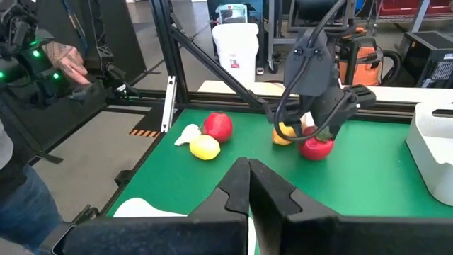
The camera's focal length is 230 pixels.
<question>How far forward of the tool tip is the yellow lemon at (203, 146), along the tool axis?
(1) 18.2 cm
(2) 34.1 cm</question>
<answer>(2) 34.1 cm</answer>
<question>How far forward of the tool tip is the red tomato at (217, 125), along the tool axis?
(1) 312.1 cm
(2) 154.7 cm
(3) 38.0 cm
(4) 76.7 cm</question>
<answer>(3) 38.0 cm</answer>
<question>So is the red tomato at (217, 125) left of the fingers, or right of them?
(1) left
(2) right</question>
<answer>(1) left</answer>
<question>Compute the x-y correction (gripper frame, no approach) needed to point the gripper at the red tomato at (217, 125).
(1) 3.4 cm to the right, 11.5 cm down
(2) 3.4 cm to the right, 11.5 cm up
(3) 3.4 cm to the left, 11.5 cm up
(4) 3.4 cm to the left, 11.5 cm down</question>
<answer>(4) 3.4 cm to the left, 11.5 cm down</answer>
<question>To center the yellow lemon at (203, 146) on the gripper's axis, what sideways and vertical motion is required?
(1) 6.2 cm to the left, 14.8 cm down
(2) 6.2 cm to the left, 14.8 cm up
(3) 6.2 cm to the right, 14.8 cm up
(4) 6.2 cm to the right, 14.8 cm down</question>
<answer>(1) 6.2 cm to the left, 14.8 cm down</answer>
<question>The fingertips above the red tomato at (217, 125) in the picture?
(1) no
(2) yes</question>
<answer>(1) no</answer>
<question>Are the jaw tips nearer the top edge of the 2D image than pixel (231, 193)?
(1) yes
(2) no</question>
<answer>(1) yes</answer>
